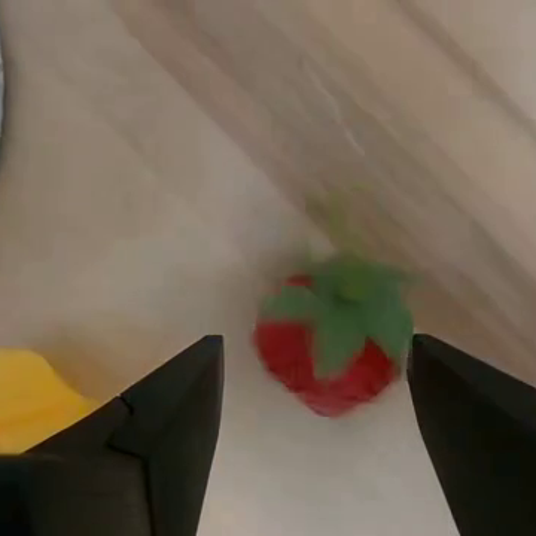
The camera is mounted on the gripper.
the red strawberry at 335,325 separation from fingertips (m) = 0.007
